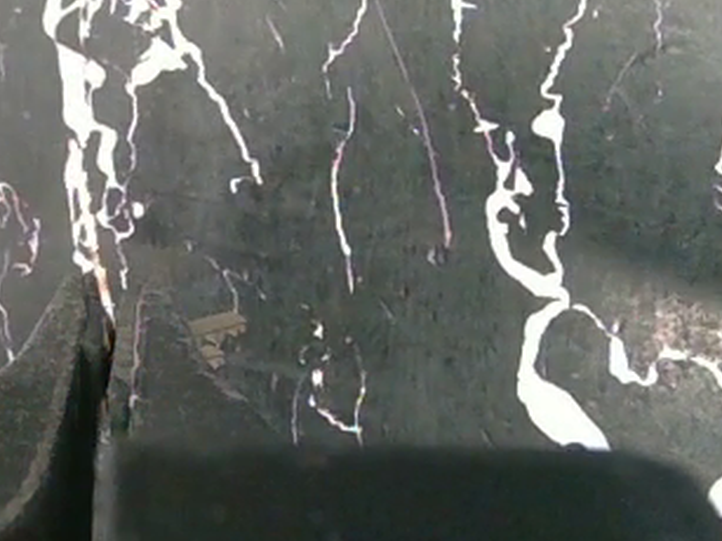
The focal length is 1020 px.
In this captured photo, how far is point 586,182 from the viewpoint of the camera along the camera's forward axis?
0.25 meters

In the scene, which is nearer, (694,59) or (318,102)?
(694,59)

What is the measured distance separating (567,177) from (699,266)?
1.35 inches

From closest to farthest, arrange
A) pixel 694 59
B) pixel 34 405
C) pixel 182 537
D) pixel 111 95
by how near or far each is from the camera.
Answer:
1. pixel 182 537
2. pixel 34 405
3. pixel 694 59
4. pixel 111 95

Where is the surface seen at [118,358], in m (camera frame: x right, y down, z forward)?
(-0.025, 0.009, 0.105)

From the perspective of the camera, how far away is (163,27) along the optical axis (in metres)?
0.29

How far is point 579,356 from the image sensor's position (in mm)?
259

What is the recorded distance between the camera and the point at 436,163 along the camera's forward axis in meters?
0.26

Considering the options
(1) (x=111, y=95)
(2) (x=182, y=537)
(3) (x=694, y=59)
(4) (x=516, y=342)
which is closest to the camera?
(2) (x=182, y=537)

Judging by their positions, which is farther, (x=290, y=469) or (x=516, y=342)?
(x=516, y=342)

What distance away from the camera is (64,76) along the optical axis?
30.3 cm

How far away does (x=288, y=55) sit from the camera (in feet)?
0.89

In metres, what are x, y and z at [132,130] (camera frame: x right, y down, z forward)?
(-0.068, -0.042, 0.297)

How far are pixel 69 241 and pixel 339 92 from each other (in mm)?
105

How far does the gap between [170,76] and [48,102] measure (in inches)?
1.87

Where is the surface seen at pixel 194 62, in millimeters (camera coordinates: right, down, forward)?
(-48, -59, 284)

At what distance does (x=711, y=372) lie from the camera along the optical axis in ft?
0.82

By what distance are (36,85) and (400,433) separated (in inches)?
6.02

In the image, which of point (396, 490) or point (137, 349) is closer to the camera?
point (396, 490)

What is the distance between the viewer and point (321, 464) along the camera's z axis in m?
0.04

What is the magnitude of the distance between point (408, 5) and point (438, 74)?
19mm

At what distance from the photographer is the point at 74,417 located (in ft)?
0.29

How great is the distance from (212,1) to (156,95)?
0.03m
